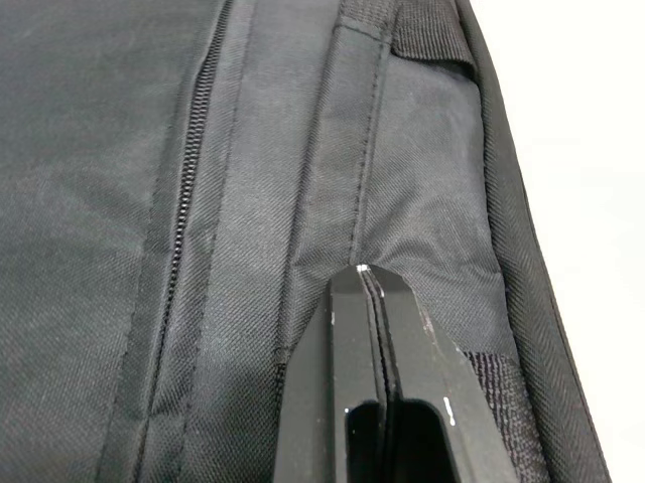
**Tell me the distance from the viewpoint to the point at [315, 148]. [mm] A rough figure will do.**
roughly 116 mm

**Please tell me whether the point at [199, 372] or the point at [284, 104] is farther from the camera.**
the point at [284, 104]

**Tell me the distance from the camera to the point at [241, 423]. [mm] A rough figure will do.**
roughly 82 mm

**What's the depth to the point at [131, 185]? [mm] A rough figure will do.**
roughly 107 mm

**Which is at less depth: the point at [52, 60] or the point at [109, 168]?**
the point at [109, 168]

**Based on this photo, what's the distance between the point at [52, 60] and the point at [241, 423]? [mm] A rough figure will do.**
roughly 135 mm

